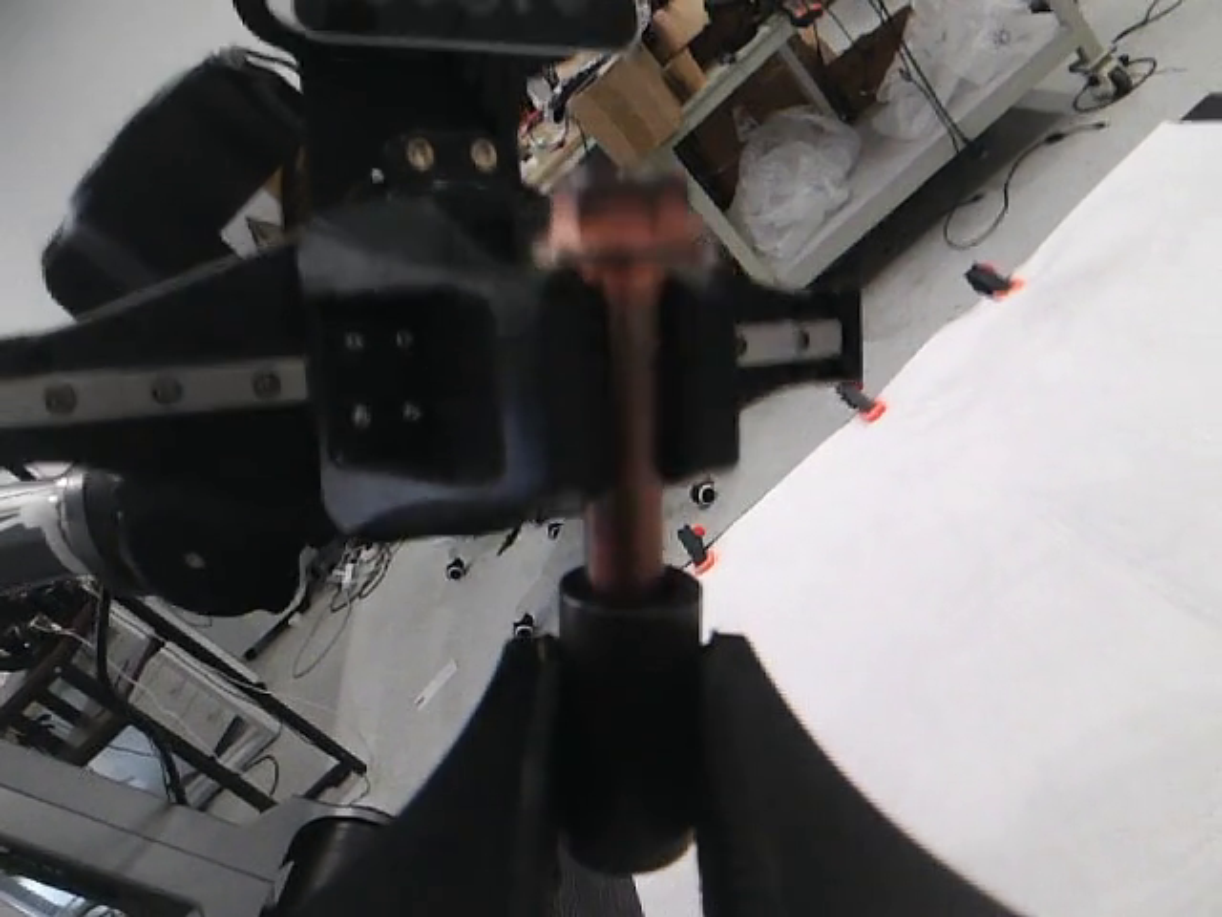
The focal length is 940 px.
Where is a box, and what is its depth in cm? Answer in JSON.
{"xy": [625, 109], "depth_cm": 240.0}
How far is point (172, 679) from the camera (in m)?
3.244
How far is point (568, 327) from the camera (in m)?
0.096
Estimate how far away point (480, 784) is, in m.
0.084
